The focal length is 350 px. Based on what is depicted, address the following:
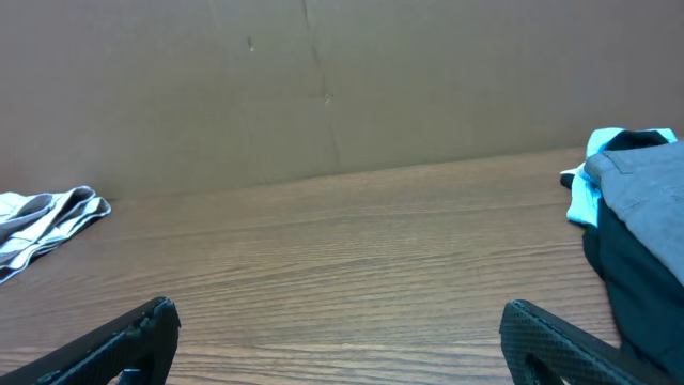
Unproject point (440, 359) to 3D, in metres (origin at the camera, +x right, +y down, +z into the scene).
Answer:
(0.083, 0.137, 0.280)

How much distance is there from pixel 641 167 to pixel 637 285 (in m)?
0.172

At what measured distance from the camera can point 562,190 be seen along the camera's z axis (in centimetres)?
46.7

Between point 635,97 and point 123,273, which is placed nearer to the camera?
point 123,273

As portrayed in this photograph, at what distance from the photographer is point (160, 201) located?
69.6 centimetres

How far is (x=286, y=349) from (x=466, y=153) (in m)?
0.452

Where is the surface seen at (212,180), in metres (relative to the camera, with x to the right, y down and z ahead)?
(-0.253, -0.022, 0.690)

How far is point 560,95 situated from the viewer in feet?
1.801

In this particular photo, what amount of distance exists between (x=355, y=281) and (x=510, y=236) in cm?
18.8

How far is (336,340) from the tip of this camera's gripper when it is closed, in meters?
0.244

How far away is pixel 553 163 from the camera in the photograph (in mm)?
540

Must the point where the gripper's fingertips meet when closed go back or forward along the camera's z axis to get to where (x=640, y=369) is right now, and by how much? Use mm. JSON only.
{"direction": "back", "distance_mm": 37}

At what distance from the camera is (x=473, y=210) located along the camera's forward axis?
0.464m

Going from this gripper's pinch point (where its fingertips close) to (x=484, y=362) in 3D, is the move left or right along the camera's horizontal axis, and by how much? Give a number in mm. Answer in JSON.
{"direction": "right", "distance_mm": 115}

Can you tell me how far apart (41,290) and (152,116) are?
326mm

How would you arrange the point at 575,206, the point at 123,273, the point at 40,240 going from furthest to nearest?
the point at 40,240 > the point at 123,273 > the point at 575,206

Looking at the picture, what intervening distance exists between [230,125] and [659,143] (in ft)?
2.075

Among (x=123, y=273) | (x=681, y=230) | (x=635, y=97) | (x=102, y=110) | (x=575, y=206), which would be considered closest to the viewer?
(x=681, y=230)

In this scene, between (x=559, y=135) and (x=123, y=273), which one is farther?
(x=559, y=135)

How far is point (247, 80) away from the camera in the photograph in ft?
1.922

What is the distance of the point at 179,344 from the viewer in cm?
34.5

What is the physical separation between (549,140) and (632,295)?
0.374 meters

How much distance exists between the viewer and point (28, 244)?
570mm

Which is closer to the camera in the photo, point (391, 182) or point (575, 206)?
point (575, 206)

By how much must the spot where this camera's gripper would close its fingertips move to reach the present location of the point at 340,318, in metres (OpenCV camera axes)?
(0.002, 0.089, 0.244)

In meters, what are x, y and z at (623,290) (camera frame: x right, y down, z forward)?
(0.233, 0.081, 0.281)

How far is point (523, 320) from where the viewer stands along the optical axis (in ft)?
0.278
